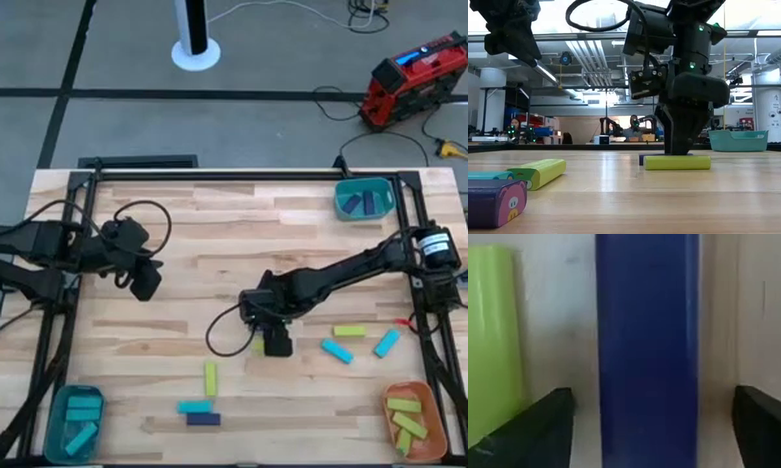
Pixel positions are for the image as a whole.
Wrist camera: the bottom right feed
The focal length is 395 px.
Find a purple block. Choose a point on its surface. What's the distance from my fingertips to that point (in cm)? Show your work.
Where the fingertips would meet: pixel (662, 408), depth ~ 10.9 cm
Purple block: pixel (647, 368), depth ~ 9.3 cm
Ahead = object depth - fingertip depth = 9.3 - 10.9 = -1.6 cm
Right of the fingertips ~ -0.5 cm
Down from the fingertips ~ -1.2 cm
Distance = sqrt(ahead**2 + right**2 + down**2) = sqrt((-1.6)**2 + (-0.5)**2 + (-1.2)**2) = 2.1 cm
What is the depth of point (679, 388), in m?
0.094
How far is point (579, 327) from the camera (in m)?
0.108
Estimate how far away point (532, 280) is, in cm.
10.6
